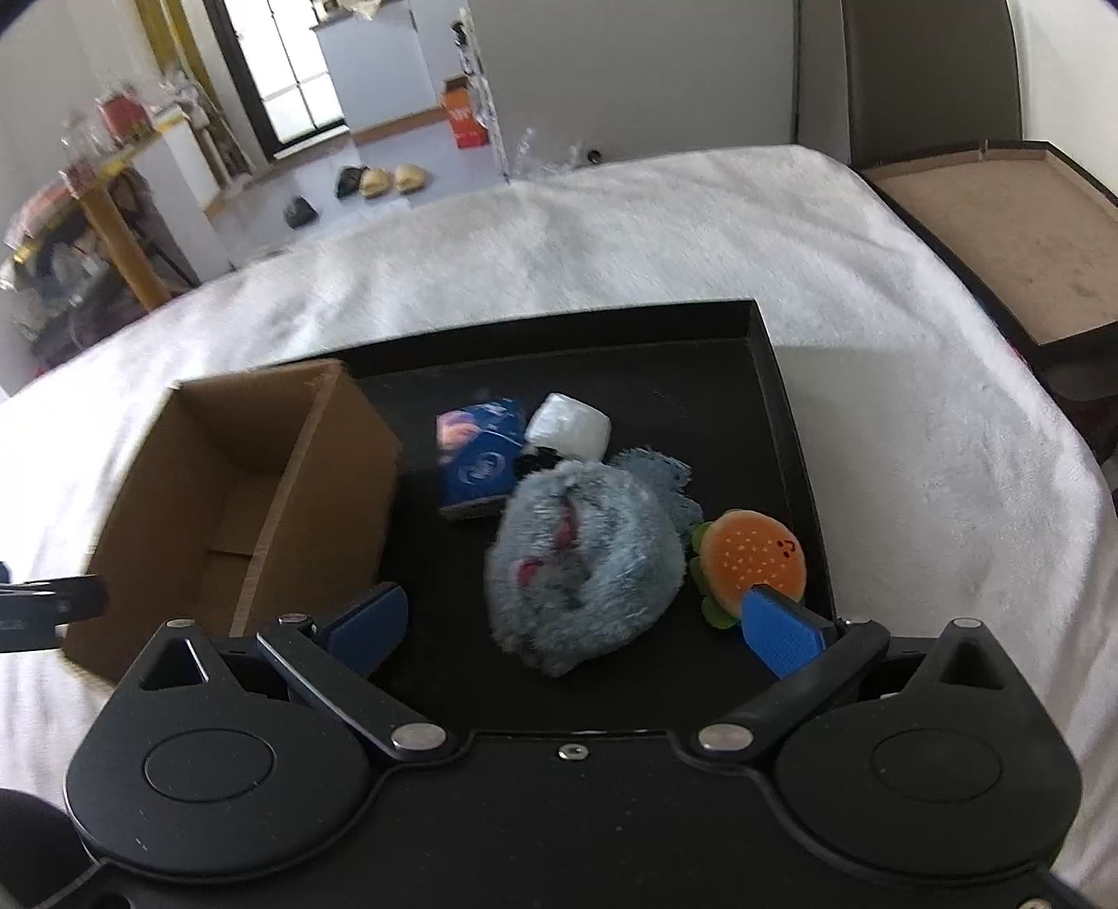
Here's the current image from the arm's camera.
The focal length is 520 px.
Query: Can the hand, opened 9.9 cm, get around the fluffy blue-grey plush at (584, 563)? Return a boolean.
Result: True
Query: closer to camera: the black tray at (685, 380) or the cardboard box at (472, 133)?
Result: black tray
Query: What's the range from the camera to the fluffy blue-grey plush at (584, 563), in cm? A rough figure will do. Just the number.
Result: 18
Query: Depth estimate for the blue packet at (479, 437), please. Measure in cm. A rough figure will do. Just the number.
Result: 27
